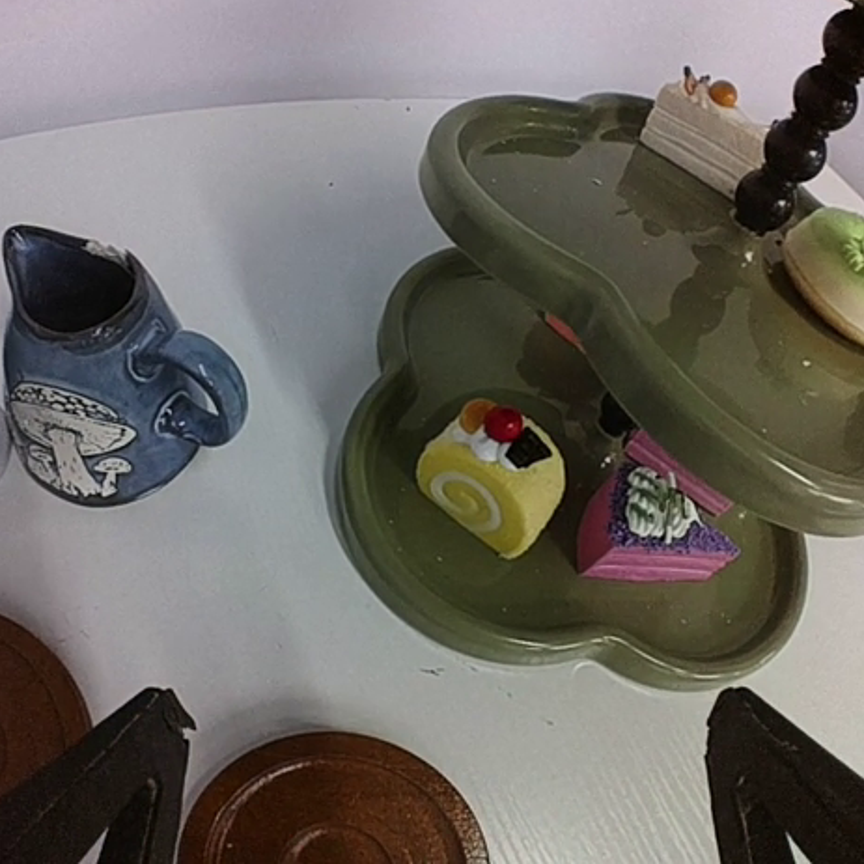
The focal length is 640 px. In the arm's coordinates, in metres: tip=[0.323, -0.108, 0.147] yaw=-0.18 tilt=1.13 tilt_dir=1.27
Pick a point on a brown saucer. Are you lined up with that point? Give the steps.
Brown saucer: pixel (312, 797)
Where the gripper would land if lowered straight down: (351, 787)
Offset right in the picture ≈ -0.014 m
Offset up in the picture ≈ -0.005 m
Picture right, in the arm's axes = (cos(yaw), sin(yaw)) = (cos(-0.18), sin(-0.18)) = (0.984, -0.179)
Picture up, in the arm's axes = (-sin(yaw), cos(yaw)) = (0.179, 0.984)
Move = offset right · picture right + offset up · picture up = -0.014 · (0.984, -0.179) + (-0.005) · (0.179, 0.984) = (-0.015, -0.002) m
New position = tip + move = (0.323, -0.108) + (-0.015, -0.002) = (0.308, -0.110) m
Length of the move = √((-0.015)² + (-0.002)²) = 0.015 m
Lined up (within 0.02 m)? 0.015 < 0.02, so yes
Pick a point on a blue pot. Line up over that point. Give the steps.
Blue pot: pixel (118, 392)
Where the gripper would land if lowered straight down: (351, 787)
Offset right in the picture ≈ -0.103 m
Offset up in the picture ≈ 0.118 m
Picture right, in the arm's axes = (cos(yaw), sin(yaw)) = (cos(-0.18), sin(-0.18)) = (0.984, -0.179)
Picture up, in the arm's axes = (-sin(yaw), cos(yaw)) = (0.179, 0.984)
Move = offset right · picture right + offset up · picture up = -0.103 · (0.984, -0.179) + 0.118 · (0.179, 0.984) = (-0.080, 0.135) m
New position = tip + move = (0.323, -0.108) + (-0.080, 0.135) = (0.243, 0.027) m
Length of the move = √((-0.080)² + 0.135²) = 0.157 m
Lined up before the move (within 0.02 m)? 0.157 ≥ 0.02, so no
